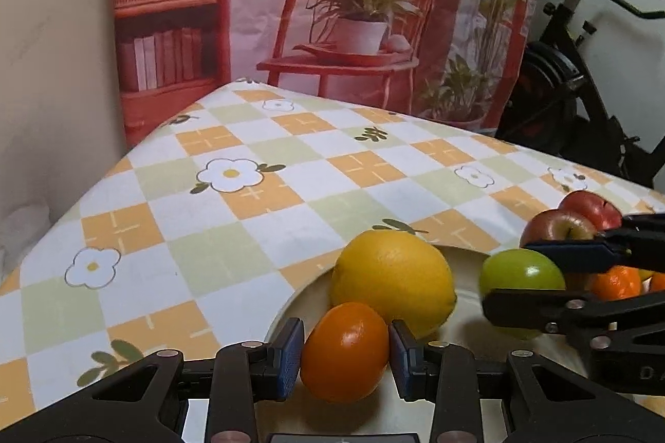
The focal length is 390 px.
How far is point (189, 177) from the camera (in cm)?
31.7
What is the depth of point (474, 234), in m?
0.313
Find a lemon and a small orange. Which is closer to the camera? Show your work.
Lemon: pixel (401, 275), depth ≈ 18.0 cm
Small orange: pixel (344, 359), depth ≈ 14.3 cm
Compare the depths: 14.3 < 18.0
Answer: small orange
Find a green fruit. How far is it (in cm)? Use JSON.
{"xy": [512, 269], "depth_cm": 19.0}
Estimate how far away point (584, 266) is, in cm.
18.7
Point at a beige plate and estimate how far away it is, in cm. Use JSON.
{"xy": [377, 414], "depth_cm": 17.6}
